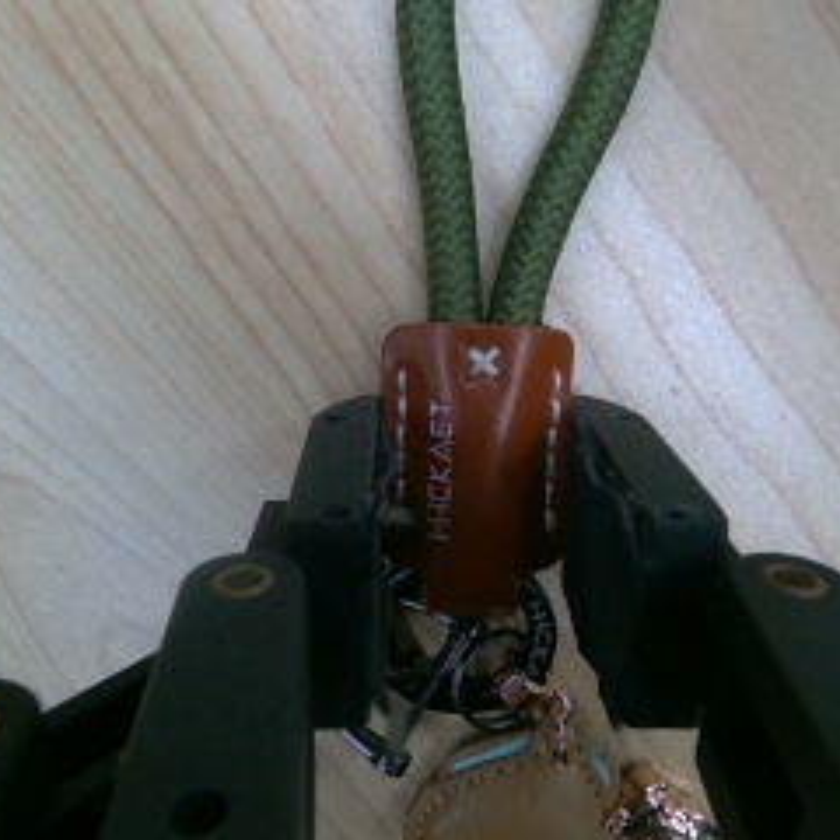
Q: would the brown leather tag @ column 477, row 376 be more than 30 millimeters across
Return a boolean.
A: false
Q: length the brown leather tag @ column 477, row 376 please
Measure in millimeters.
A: approximately 33 millimeters
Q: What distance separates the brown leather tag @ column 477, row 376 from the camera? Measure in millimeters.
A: approximately 82 millimeters
